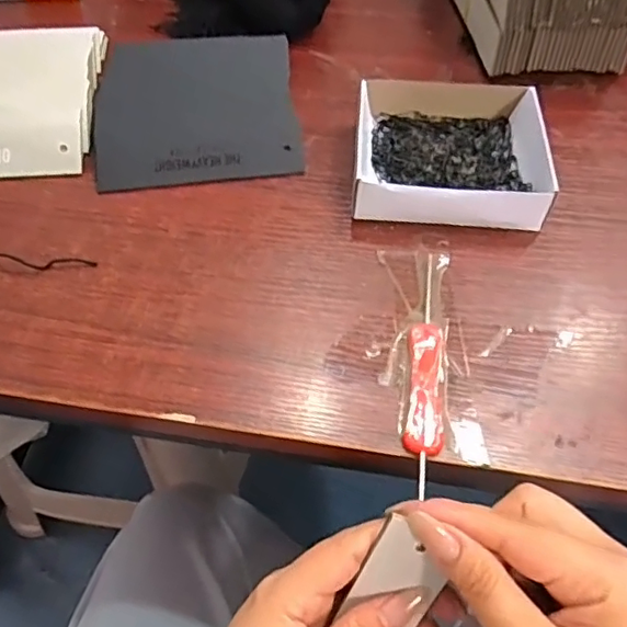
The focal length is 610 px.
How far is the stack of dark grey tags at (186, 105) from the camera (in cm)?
40.3
